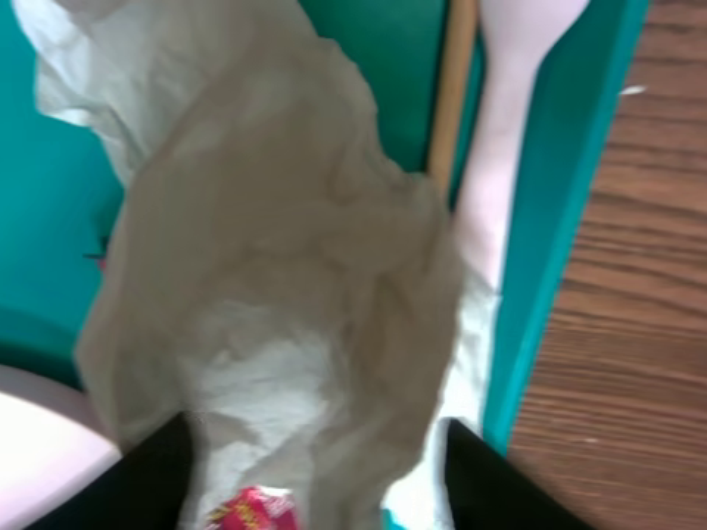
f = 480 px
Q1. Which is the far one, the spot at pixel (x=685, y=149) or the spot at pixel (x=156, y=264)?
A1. The spot at pixel (x=685, y=149).

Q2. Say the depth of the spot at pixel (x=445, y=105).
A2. 12.4 centimeters.

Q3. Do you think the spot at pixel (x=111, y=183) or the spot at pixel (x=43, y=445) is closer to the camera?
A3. The spot at pixel (x=111, y=183).

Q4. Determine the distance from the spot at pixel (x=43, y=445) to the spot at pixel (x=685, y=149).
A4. 24.6 centimeters.

